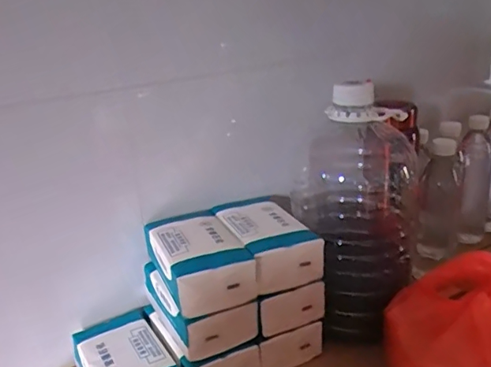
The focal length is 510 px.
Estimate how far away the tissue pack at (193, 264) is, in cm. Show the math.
Edge pixels: (188, 213), (218, 312)
Physical size ≈ 12.4 cm
Apparent size = √((218 - 188)² + (312 - 213)²) = 103 px
Distance = focal length × physical size / apparent size = 510 × 12.4 / 103 = 61.4 cm
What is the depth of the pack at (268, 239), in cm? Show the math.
Edge pixels: (253, 198), (301, 286)
Physical size ≈ 12.9 cm
Apparent size = √((301 - 253)² + (286 - 198)²) = 100 px
Distance = focal length × physical size / apparent size = 510 × 12.9 / 100 = 65.8 cm
